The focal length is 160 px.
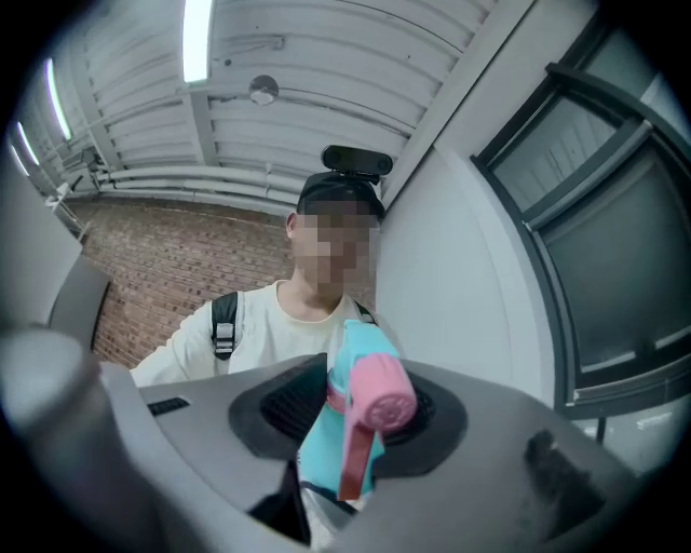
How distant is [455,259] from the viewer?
2.498 feet

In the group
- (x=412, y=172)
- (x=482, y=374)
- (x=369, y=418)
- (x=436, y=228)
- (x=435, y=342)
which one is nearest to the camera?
(x=369, y=418)

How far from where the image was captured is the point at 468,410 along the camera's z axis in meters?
0.04

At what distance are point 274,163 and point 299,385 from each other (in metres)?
1.97

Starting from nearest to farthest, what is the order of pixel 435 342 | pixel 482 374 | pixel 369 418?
pixel 369 418 → pixel 482 374 → pixel 435 342

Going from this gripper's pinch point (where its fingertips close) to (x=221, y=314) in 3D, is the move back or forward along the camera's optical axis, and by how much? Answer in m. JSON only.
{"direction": "forward", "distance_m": 0.132}

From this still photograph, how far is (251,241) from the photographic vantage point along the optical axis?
146.1 cm

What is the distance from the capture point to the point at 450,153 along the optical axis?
849 millimetres

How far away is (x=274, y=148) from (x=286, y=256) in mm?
1099

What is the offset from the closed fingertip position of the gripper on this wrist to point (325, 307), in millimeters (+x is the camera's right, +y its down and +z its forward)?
(-39, 6, 206)

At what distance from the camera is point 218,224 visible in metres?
1.36

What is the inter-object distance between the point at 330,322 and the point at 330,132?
5.365 feet

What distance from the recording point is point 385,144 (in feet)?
4.07

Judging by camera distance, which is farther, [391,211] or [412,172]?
[391,211]

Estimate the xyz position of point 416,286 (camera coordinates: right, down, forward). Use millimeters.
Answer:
(443, 66, 1034)

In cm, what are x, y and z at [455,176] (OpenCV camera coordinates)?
(65.1, -61.8, 80.8)

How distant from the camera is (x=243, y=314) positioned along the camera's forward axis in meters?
0.26

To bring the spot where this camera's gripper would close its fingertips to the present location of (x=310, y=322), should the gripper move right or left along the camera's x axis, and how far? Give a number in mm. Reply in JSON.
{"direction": "left", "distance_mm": 64}

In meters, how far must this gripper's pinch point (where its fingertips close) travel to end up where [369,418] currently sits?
0.05

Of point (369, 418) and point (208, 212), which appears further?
point (208, 212)

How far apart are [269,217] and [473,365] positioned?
2.02 m

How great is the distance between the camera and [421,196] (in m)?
1.14

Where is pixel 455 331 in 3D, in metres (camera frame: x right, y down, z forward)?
(0.494, 0.254, 0.666)

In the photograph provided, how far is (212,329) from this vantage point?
217mm

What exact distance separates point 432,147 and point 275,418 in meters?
1.67

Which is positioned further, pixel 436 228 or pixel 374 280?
pixel 374 280

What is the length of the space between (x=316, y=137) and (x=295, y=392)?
1.78m
